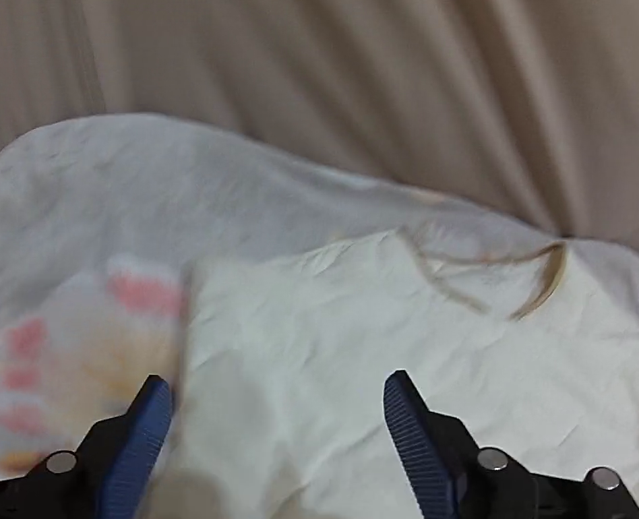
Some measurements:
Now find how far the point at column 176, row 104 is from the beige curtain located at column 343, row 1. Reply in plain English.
I get 21.1cm.
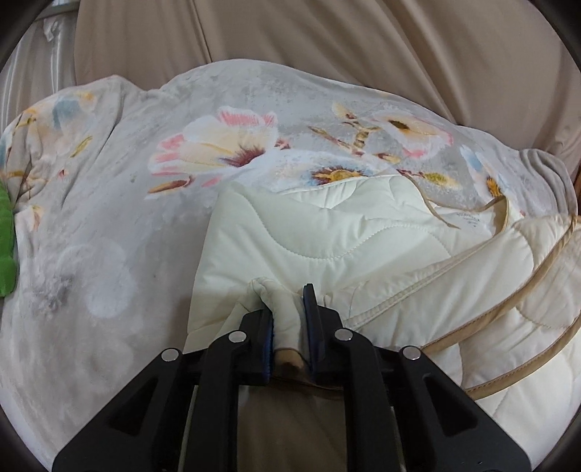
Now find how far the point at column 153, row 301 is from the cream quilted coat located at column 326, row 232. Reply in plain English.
I get 13.9cm.
